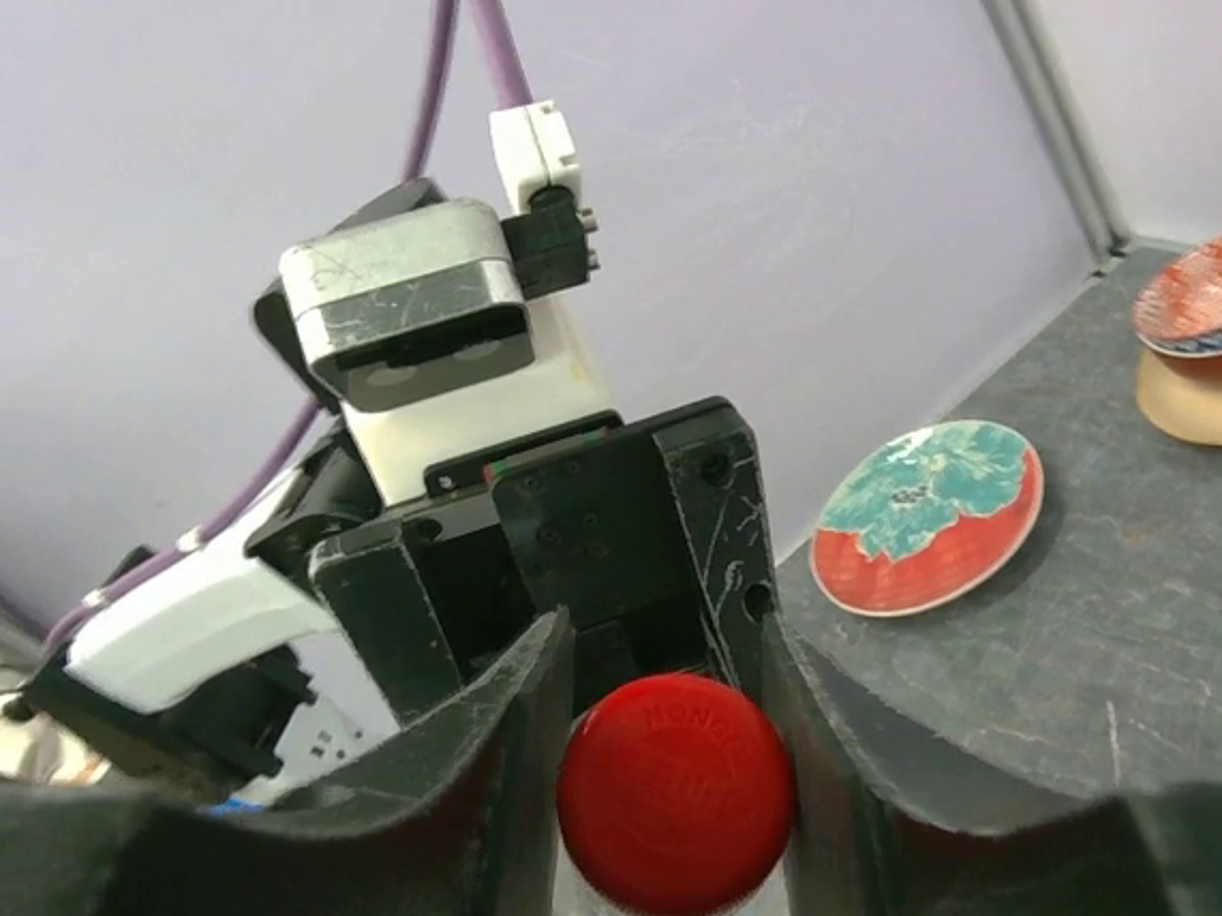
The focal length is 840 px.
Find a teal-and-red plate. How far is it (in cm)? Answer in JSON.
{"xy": [934, 512], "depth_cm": 75.4}
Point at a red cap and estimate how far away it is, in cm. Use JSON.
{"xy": [677, 782], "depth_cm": 10.7}
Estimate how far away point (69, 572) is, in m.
0.72
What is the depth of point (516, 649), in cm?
12.4
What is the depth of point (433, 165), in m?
0.67
